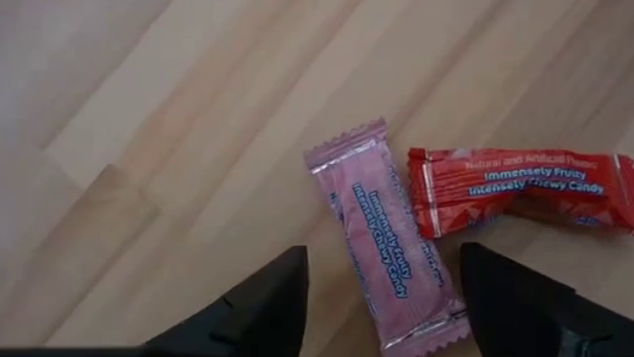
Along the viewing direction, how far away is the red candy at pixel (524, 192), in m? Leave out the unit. 0.097
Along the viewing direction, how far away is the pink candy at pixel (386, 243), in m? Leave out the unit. 0.103
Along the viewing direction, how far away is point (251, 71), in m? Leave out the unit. 0.129
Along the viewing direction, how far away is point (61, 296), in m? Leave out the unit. 0.127
